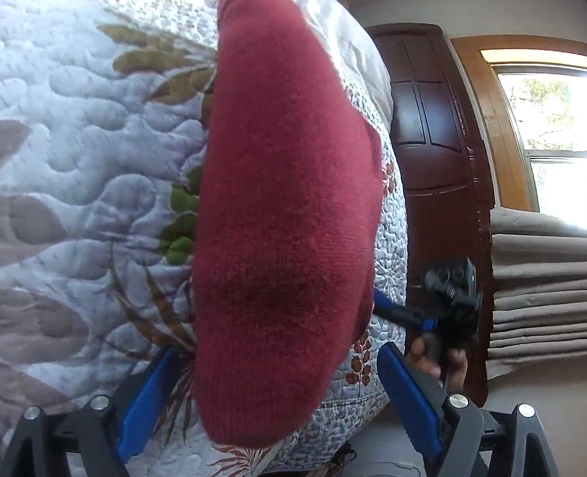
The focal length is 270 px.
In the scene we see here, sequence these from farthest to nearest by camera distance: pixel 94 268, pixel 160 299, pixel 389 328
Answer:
pixel 389 328 > pixel 160 299 > pixel 94 268

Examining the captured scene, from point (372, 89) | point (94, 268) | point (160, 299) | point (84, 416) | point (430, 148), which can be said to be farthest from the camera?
point (430, 148)

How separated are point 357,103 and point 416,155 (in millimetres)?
706

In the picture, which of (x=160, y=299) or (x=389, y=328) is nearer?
(x=160, y=299)

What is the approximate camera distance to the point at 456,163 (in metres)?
0.925

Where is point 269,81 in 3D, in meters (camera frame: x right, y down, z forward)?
(-0.009, -0.070, 0.105)

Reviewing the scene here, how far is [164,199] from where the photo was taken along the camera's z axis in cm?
12.1

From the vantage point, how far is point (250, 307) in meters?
0.097

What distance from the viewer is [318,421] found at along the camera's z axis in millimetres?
374

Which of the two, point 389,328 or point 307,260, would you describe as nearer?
point 307,260

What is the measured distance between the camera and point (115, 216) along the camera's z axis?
10.0cm

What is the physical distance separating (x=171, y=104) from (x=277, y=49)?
64mm

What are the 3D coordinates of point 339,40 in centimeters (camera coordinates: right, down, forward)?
(16.7, -69.3, 75.1)

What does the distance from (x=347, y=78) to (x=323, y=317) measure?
1.351ft

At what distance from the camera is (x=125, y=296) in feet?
0.335

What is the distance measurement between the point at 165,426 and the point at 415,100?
1311 mm

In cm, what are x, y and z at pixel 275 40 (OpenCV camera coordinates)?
(-0.7, -9.6, 10.6)

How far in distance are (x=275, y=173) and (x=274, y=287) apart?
0.141ft

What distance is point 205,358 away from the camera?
0.322ft

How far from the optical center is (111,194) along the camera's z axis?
0.322ft

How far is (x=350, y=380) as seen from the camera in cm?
40.7

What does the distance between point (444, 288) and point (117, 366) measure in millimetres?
296

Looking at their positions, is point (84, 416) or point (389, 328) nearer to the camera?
point (84, 416)
